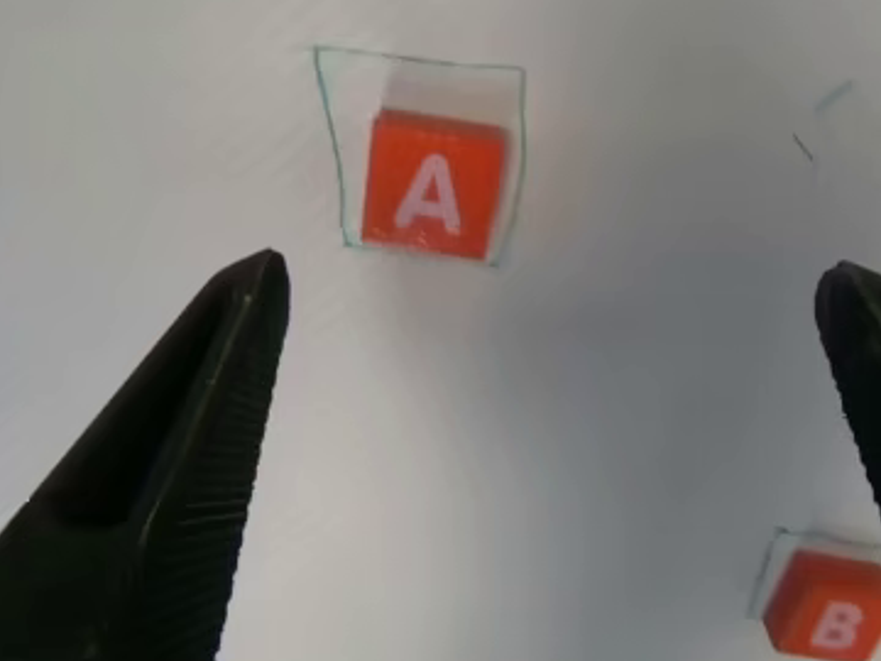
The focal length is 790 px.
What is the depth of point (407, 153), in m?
0.177
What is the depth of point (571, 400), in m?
0.221
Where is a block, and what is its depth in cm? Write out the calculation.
Position in the image: (833, 605)
Edge pixels: (822, 660), (842, 559)
Apparent span = sqrt((842 - 822)^2 + (660 - 559)^2) = 103 px
Real span ≈ 3.2 cm
Depth = focal length * real span / apparent span = 790 * 3.2 / 103 = 24.5 cm
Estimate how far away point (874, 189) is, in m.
0.196
